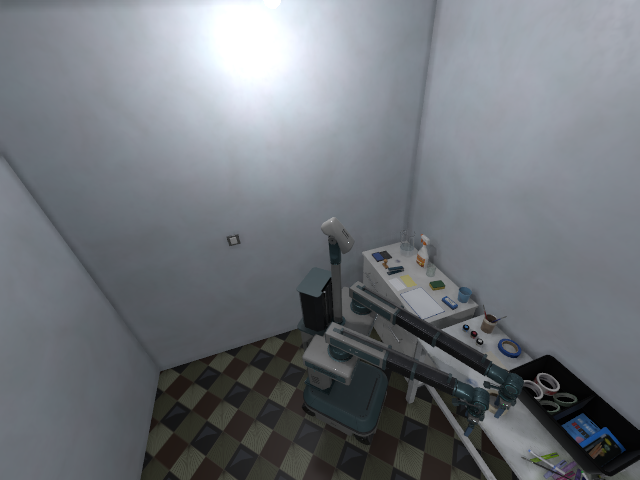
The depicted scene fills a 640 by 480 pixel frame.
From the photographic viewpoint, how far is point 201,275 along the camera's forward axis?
2064mm

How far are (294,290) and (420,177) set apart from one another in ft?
4.73

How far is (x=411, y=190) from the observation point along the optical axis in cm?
227.4

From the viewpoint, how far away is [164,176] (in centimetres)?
162.7

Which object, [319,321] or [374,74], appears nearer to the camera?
[319,321]

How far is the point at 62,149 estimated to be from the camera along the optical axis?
4.622 feet

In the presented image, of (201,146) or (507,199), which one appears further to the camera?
(201,146)

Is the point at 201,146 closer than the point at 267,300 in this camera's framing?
Yes

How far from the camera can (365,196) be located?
215.9 cm

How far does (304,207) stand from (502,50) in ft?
4.64

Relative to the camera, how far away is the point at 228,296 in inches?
88.56

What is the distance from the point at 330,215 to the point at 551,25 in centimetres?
152.1

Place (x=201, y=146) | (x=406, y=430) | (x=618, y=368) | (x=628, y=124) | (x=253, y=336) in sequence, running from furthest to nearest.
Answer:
(x=253, y=336)
(x=406, y=430)
(x=201, y=146)
(x=618, y=368)
(x=628, y=124)

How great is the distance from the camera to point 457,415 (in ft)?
6.54

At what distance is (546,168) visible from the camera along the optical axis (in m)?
1.24

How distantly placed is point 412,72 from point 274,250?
1585 mm

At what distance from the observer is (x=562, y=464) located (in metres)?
1.13

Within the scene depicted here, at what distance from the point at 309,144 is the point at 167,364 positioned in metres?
2.29

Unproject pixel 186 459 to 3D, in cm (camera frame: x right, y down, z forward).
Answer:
(-93.7, 154.1, 188.2)

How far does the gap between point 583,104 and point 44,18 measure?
2271 millimetres

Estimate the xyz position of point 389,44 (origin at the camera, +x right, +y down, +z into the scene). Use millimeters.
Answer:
(424, -1194, 1637)

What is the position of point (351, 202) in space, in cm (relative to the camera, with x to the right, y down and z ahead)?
(25.2, -30.0, 214.7)

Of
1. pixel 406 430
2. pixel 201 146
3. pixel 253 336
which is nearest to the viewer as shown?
pixel 201 146
